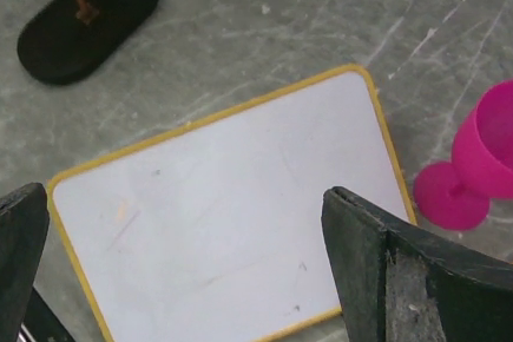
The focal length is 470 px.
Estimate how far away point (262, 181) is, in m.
0.404
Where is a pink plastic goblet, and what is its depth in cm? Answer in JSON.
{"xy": [512, 148], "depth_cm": 39.4}
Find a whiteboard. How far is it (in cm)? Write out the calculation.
Position in the image: (217, 224)
Opposite edges: (82, 290), (399, 167)
Size in pixels = √((399 - 82)² + (290 - 167)²) = 340 px
True size ≈ 29.9 cm
Depth = focal length × true size / size in pixels = 470 × 29.9 / 340 = 41.3 cm
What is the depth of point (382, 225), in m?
0.106
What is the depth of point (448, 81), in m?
0.536
